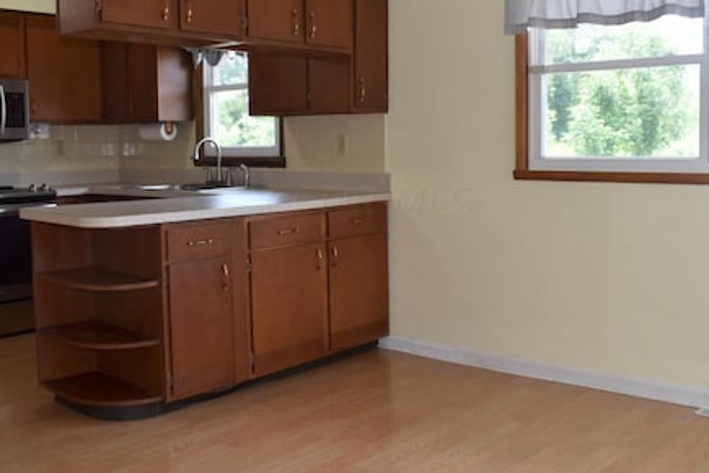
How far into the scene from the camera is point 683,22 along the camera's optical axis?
137 inches

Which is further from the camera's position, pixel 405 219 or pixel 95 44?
pixel 95 44

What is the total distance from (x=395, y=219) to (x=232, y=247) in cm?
115

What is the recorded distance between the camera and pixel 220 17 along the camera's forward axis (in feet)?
12.2

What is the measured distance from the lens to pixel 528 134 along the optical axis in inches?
157

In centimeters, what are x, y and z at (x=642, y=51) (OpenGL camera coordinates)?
(128, 82, -361)

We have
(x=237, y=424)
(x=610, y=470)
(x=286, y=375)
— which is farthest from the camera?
(x=286, y=375)

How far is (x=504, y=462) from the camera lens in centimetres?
304

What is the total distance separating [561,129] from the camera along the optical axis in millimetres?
3918

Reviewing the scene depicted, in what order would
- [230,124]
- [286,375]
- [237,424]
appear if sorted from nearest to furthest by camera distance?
1. [237,424]
2. [286,375]
3. [230,124]

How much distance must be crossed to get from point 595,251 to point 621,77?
81 centimetres

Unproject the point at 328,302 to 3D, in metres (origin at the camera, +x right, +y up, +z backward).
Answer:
(-0.13, -0.34, -4.28)

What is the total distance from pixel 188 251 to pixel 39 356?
0.88 m

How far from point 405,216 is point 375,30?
3.39ft

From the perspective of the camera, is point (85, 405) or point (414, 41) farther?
point (414, 41)

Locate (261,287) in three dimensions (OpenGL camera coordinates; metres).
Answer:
(-0.44, -0.24, -3.93)

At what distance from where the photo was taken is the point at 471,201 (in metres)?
4.26

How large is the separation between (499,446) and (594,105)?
5.37ft

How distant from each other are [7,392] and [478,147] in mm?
2604

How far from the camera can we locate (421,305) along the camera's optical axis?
4.53 m

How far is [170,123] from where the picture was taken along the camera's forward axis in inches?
226

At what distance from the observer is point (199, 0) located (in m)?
3.62
